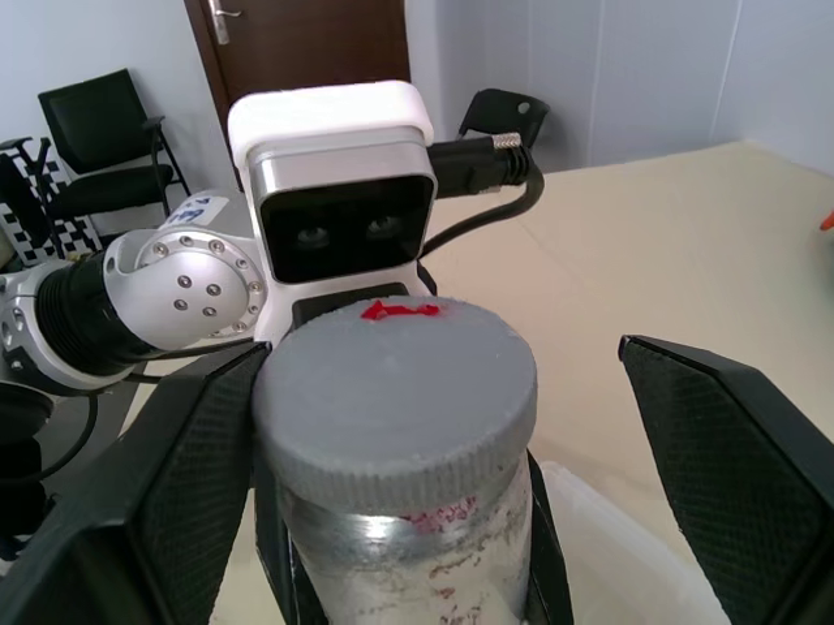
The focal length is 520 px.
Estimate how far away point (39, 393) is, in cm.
24.5
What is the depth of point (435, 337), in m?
0.09
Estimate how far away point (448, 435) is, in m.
0.07
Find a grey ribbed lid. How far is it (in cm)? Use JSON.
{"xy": [388, 416], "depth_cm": 7.1}
